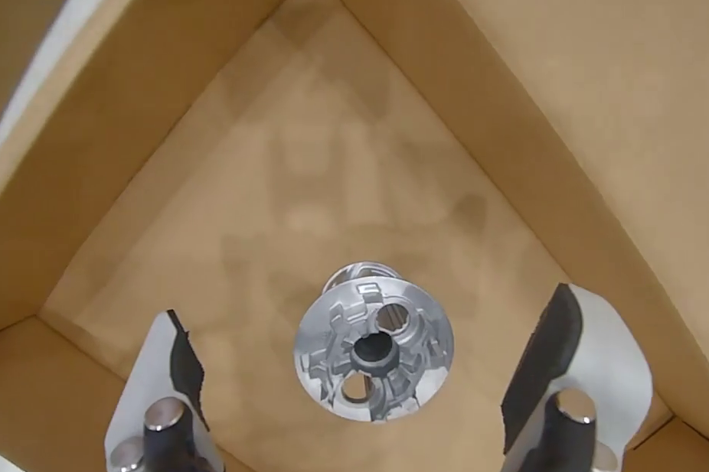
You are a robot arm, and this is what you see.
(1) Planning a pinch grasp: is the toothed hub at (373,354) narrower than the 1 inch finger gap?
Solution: No.
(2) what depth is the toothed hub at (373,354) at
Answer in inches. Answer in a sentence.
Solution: The camera is separated from the toothed hub at (373,354) by 5.1 inches.
